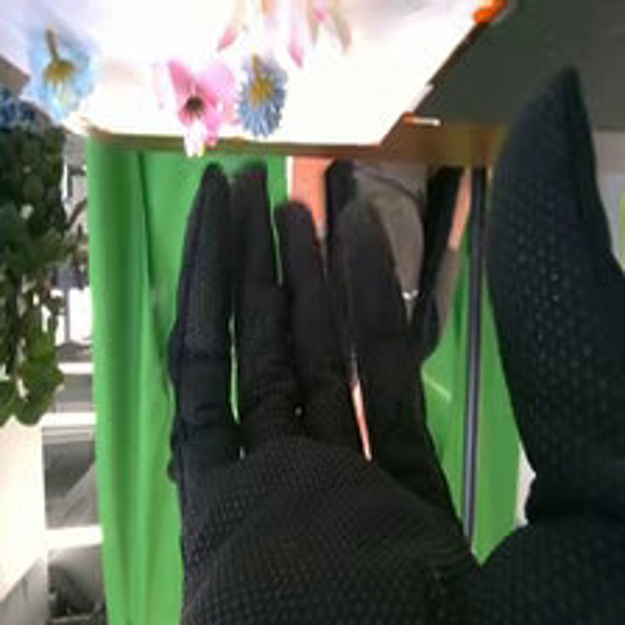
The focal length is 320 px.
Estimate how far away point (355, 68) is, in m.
0.217
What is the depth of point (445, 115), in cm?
27.9
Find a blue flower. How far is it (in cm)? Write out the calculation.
Location: (263, 93)
Edges: (241, 92), (282, 101)
Apparent size = √((282 - 241)² + (101 - 92)²) = 42 px
Physical size ≈ 2.9 cm
Distance = focal length · physical size / apparent size = 320 · 2.9 / 42 = 22.1 cm
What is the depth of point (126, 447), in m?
1.306
